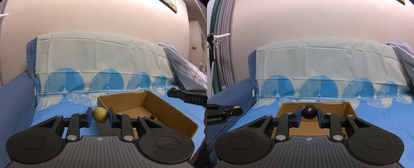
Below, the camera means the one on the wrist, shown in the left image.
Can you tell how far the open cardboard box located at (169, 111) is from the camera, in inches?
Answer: 13.6 in
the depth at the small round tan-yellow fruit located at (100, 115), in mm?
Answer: 131 mm
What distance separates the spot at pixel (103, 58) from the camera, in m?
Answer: 0.642 m
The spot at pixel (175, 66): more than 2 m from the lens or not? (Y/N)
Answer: N
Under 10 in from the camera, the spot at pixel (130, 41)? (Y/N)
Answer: N
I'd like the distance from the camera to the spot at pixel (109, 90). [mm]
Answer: 704 mm
